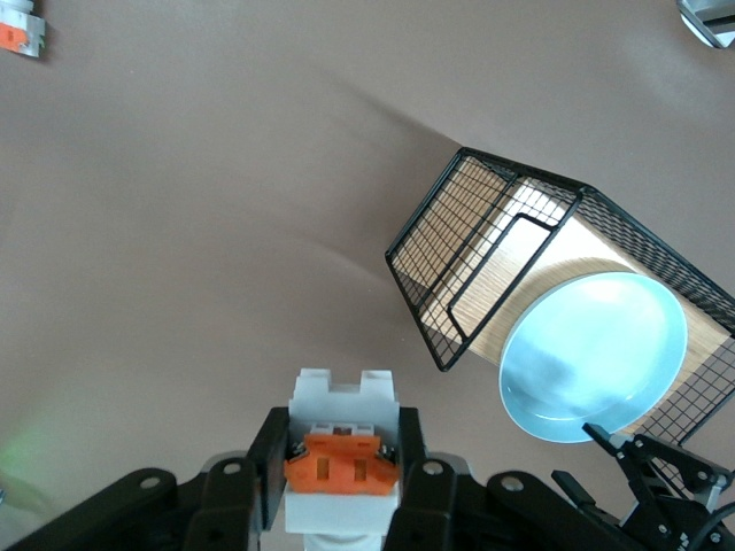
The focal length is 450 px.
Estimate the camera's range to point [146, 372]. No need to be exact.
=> roughly 22 inches
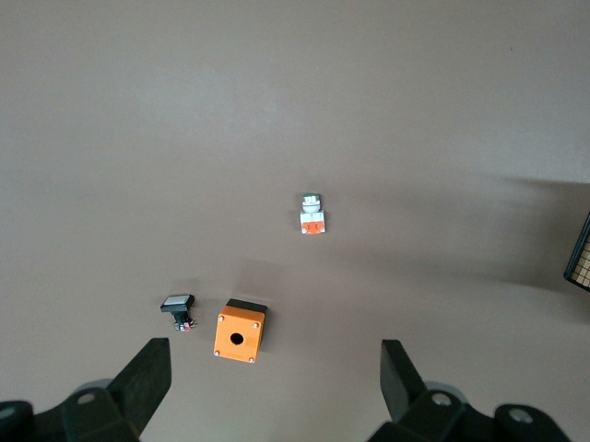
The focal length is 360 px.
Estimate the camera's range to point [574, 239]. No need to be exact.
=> roughly 22 inches
